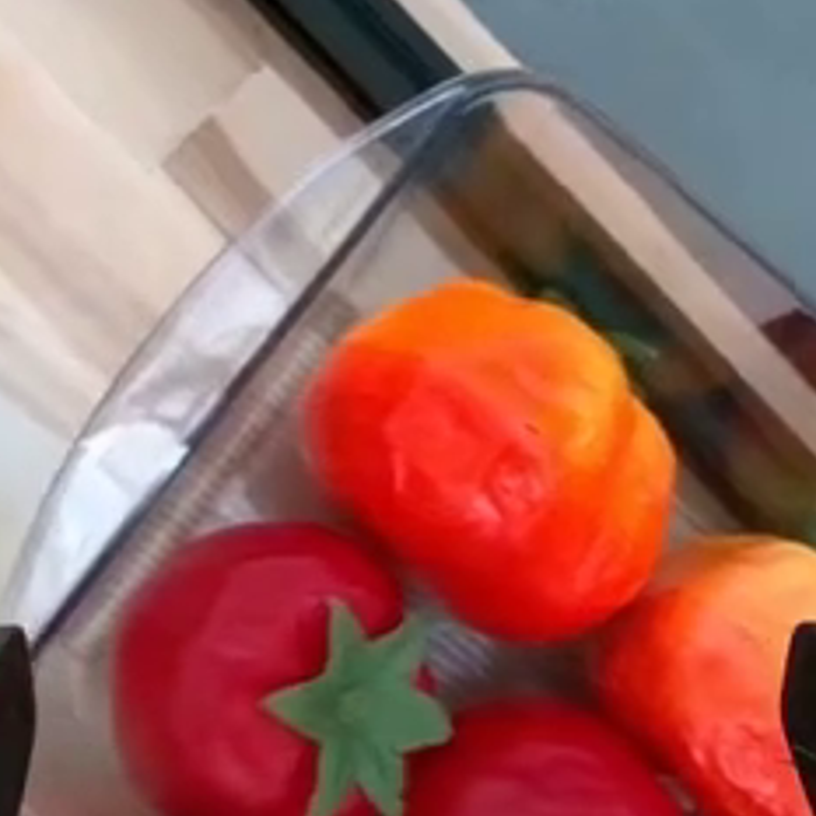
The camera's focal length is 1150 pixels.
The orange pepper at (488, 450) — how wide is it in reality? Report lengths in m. That'd be about 0.076 m.
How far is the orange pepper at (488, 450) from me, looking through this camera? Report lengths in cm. The orange pepper at (488, 450) sits about 21.8 cm away.
